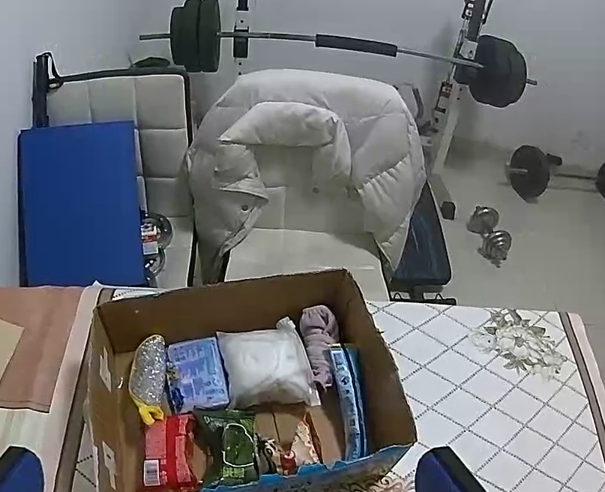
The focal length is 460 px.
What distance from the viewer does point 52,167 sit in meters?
0.995

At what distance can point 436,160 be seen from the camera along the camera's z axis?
2.291 meters

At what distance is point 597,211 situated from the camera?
2495mm

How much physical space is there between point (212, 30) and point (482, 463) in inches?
68.27

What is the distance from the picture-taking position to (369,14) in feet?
6.606

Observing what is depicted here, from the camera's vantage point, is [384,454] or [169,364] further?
[169,364]

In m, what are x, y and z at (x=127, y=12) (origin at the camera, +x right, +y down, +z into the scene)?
(-0.688, -1.021, 1.668)

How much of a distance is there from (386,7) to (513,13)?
691 mm

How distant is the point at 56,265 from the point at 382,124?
2.845ft

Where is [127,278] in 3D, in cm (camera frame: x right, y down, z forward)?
(-41.7, 7.3, 104.3)

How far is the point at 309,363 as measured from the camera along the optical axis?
585 mm

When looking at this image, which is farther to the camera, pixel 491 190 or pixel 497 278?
pixel 491 190

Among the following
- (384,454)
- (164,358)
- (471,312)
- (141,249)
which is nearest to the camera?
(384,454)

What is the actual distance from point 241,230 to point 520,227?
1630 millimetres

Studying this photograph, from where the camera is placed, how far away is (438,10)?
1999 millimetres

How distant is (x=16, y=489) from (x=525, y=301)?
6.659ft

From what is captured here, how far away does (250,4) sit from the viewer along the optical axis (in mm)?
1778

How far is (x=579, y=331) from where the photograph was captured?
0.755 metres

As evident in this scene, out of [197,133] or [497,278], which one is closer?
[197,133]

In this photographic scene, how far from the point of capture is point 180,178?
3.982 ft

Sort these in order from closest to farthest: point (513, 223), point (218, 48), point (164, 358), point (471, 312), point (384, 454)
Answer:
point (384, 454)
point (164, 358)
point (471, 312)
point (218, 48)
point (513, 223)

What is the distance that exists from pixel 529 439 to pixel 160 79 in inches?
43.17

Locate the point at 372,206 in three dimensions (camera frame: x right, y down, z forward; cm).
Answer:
(18.1, -10.3, 116.8)
